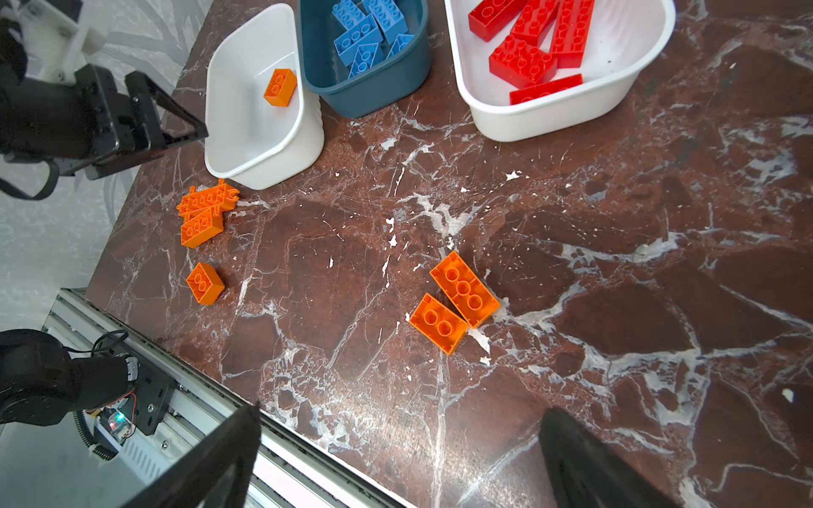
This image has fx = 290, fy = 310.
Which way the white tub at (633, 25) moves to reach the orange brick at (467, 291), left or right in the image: left.
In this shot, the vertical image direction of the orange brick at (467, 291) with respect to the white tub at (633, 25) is down.
